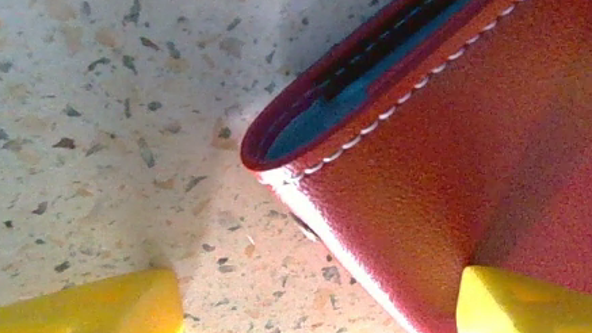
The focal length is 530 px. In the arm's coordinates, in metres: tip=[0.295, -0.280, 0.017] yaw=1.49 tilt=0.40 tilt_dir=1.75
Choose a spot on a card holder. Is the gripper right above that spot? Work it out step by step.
Card holder: at (487, 125)
Where the gripper would land: (300, 267)
Offset right in the picture ≈ 0.023 m
Offset up in the picture ≈ 0.033 m
Picture right, in the arm's axes = (cos(yaw), sin(yaw)) = (cos(1.49), sin(1.49)) = (0.081, 0.997)
Picture up, in the arm's axes = (-sin(yaw), cos(yaw)) = (-0.997, 0.081)
Move = offset right × picture right + offset up × picture up = 0.023 × (0.081, 0.997) + 0.033 × (-0.997, 0.081) = (-0.031, 0.026) m
New position = tip + move = (0.295, -0.280) + (-0.031, 0.026) = (0.264, -0.254) m
Length of the move = √((-0.031)² + 0.026²) = 0.040 m
Lined up (within 0.02 m)? 0.040 ≥ 0.02, so no
